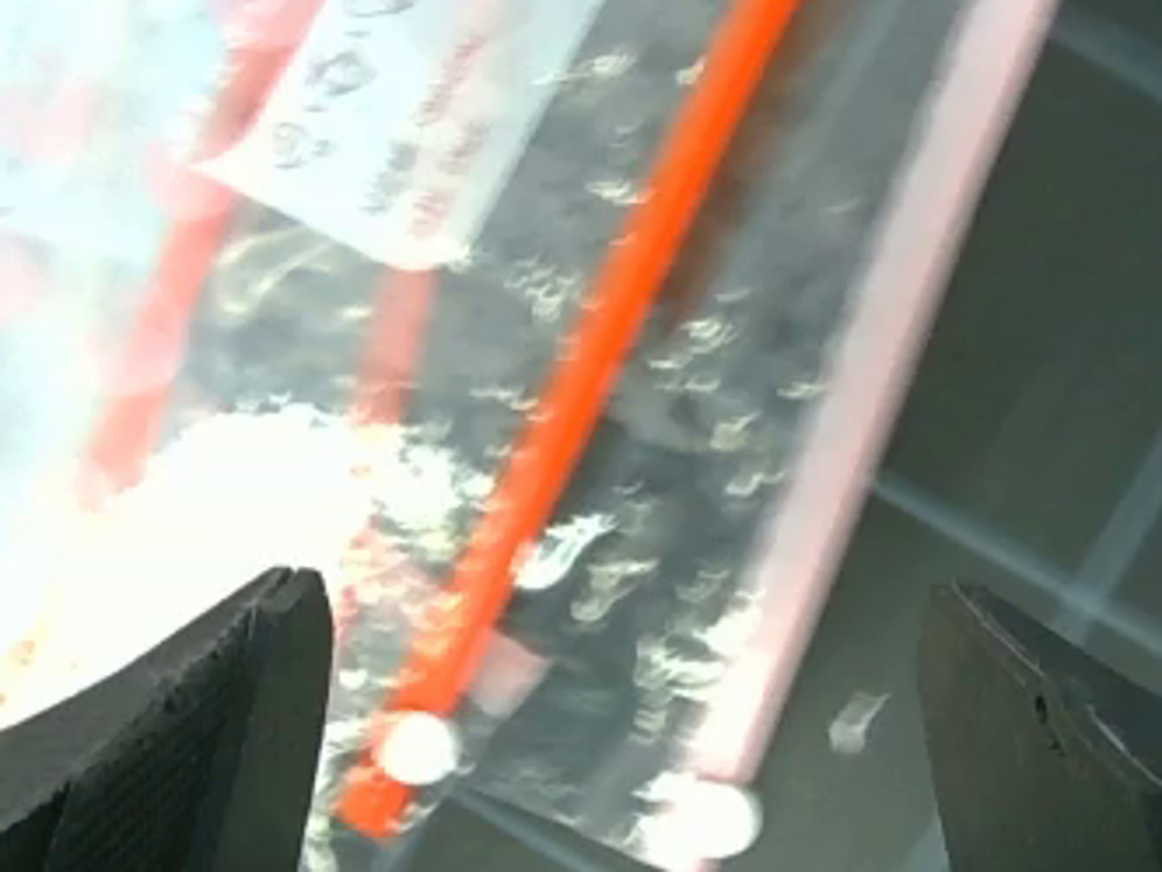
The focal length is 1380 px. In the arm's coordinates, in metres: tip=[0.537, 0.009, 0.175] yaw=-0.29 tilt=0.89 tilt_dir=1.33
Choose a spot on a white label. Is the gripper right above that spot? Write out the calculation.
White label: pixel (390, 134)
Going straight down, the gripper lands at: (670, 531)
Offset right in the image ≈ -0.061 m
Offset up in the image ≈ 0.087 m
Image right, in the arm's axes = (cos(yaw), sin(yaw)) = (cos(-0.29), sin(-0.29)) = (0.958, -0.286)
Image up, in the arm's axes = (-sin(yaw), cos(yaw)) = (0.286, 0.958)
Move = offset right × image right + offset up × image up = -0.061 × (0.958, -0.286) + 0.087 × (0.286, 0.958) = (-0.034, 0.101) m
New position = tip + move = (0.537, 0.009) + (-0.034, 0.101) = (0.503, 0.110) m
Distance to move = √((-0.034)² + 0.101²) = 0.107 m
Lined up (within 0.02 m)? 0.107 ≥ 0.02, so no
